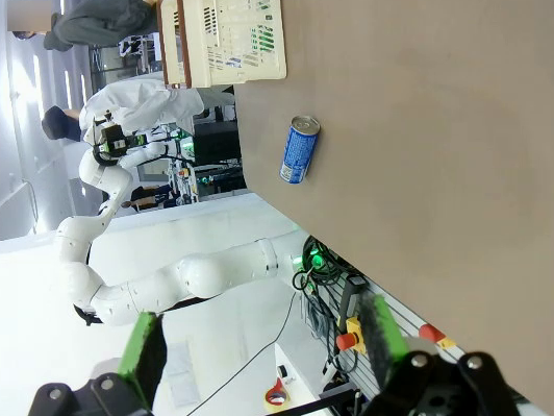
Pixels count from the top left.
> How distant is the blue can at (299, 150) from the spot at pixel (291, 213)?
From the spot at pixel (291, 213) to the blue can at (299, 150) it is 22.9 cm.
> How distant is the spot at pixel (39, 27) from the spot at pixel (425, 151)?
From the spot at pixel (425, 151) to the spot at pixel (39, 27) it is 181.9 cm.
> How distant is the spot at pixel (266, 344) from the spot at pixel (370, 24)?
From the spot at pixel (370, 24) to the spot at pixel (266, 344) it is 224.9 cm.
